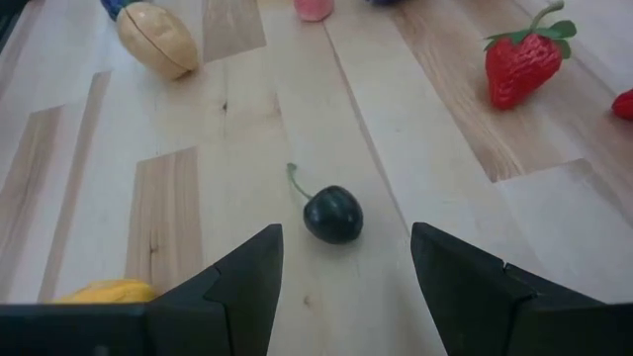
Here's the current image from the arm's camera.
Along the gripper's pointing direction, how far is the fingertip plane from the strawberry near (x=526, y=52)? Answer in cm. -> The strawberry near (x=526, y=52) is 6.4 cm ahead.
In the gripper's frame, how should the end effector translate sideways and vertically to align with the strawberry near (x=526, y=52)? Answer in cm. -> It's 8.6 cm right and 5.9 cm up in the gripper's frame.
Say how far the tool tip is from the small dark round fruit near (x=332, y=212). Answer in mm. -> The gap is 22 mm.
